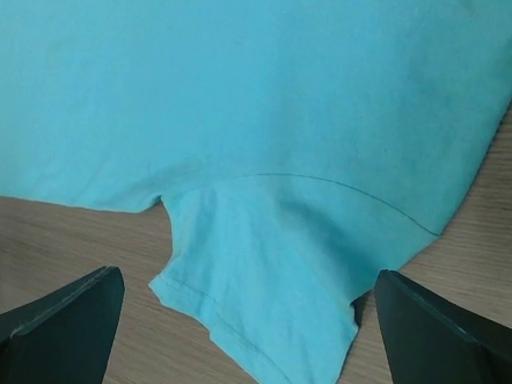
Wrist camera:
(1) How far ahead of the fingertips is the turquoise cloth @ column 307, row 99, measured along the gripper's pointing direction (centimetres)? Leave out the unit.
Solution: 14.9
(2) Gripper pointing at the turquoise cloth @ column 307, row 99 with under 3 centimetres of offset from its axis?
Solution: Nope
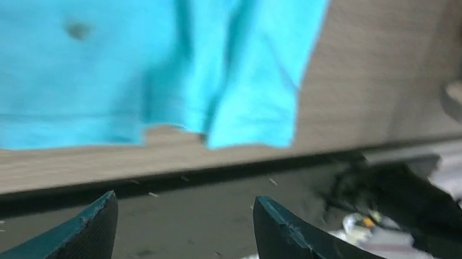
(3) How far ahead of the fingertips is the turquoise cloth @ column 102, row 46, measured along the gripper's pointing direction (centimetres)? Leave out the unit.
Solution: 9.3
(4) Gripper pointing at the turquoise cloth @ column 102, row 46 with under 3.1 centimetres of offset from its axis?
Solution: Nope
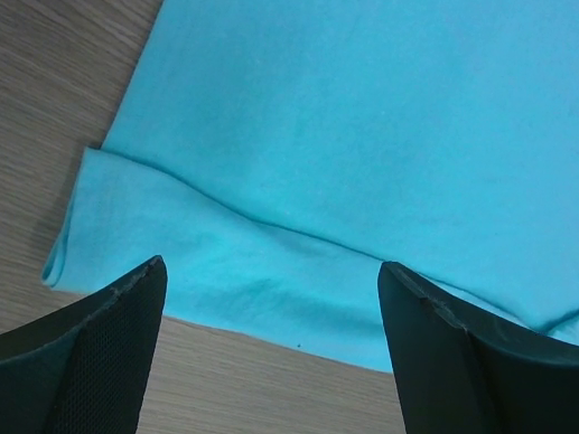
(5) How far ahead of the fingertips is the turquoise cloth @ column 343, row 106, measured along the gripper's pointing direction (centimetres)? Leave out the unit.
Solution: 14.2
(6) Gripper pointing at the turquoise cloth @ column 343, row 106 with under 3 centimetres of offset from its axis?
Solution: Nope
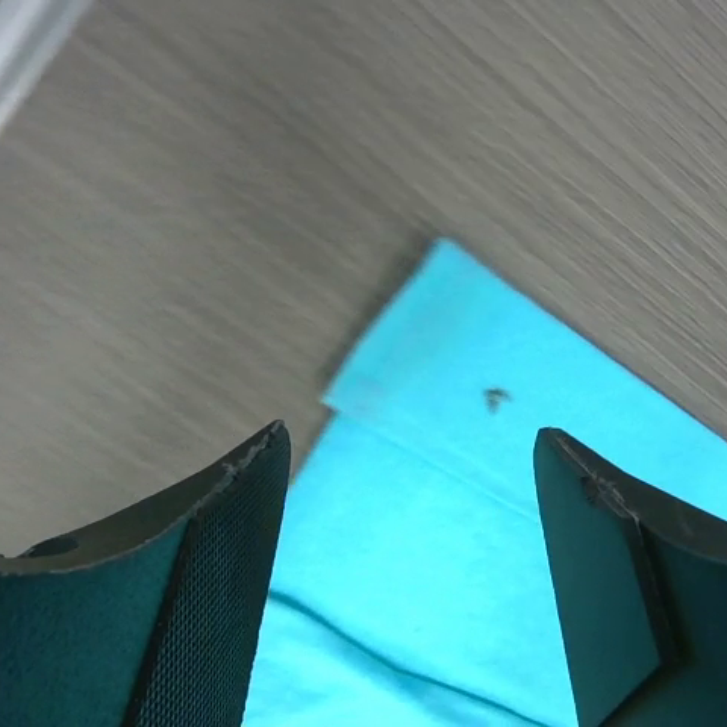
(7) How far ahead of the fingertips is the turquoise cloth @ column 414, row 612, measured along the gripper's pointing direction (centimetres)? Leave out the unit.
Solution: 1.1
